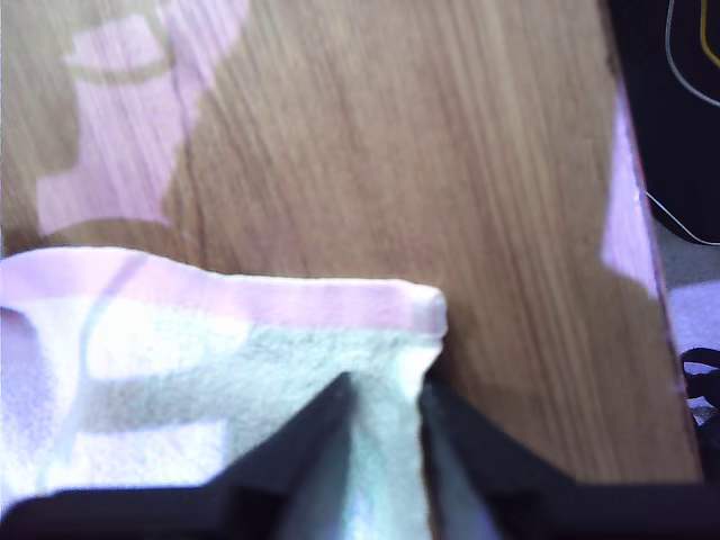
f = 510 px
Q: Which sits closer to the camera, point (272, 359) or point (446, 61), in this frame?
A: Point (446, 61).
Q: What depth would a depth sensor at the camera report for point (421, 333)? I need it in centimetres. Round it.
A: 12 cm.
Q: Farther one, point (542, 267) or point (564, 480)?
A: Point (542, 267).
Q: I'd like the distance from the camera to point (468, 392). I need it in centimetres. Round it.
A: 13 cm.
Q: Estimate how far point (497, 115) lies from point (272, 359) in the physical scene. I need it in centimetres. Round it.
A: 8 cm.
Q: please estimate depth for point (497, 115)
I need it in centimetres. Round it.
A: 11 cm.
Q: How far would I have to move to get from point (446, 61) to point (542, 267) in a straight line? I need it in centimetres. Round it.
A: 5 cm.
